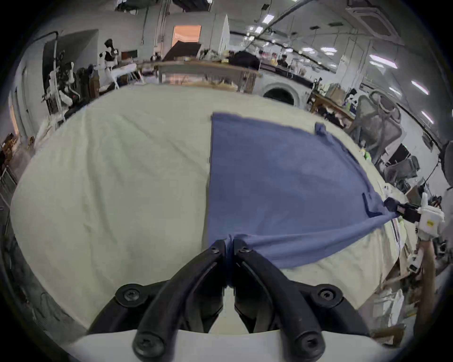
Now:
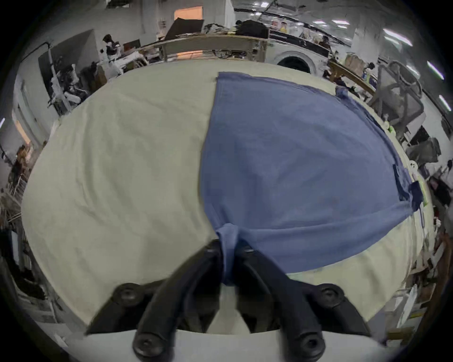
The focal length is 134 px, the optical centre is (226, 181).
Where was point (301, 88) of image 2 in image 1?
[285, 127]
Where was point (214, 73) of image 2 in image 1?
[209, 111]
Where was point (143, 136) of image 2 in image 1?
[152, 176]
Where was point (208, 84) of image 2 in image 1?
[204, 124]
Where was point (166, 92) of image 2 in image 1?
[167, 129]
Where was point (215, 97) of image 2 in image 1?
[211, 141]
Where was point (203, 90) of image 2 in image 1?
[201, 132]
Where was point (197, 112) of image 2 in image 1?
[197, 158]
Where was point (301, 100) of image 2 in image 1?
[283, 143]
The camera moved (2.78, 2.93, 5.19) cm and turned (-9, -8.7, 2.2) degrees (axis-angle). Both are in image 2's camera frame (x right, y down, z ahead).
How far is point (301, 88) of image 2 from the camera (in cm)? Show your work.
Match in image 1: (285, 127)
Lens distortion: too large to triangulate
Depth ≈ 31.4 cm
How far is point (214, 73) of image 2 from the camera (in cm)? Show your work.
Match in image 1: (209, 111)
Lens distortion: too large to triangulate
Depth ≈ 32.7 cm
